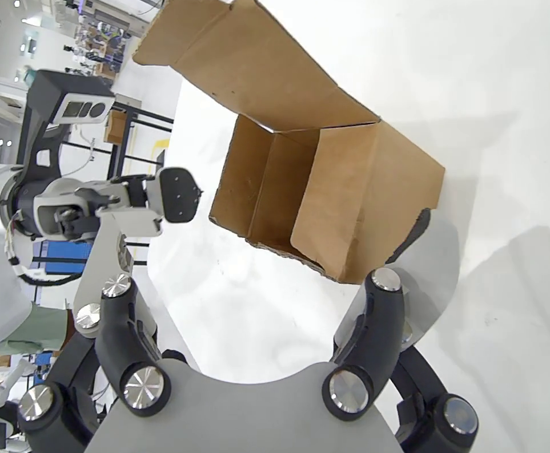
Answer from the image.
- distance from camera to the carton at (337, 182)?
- 14.8 centimetres
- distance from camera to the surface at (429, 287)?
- 8.0 centimetres
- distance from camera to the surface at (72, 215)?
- 20.5 centimetres
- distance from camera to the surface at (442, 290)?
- 8.0 centimetres
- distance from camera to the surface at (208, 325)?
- 39.8 centimetres
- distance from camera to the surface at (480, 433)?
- 14.6 centimetres
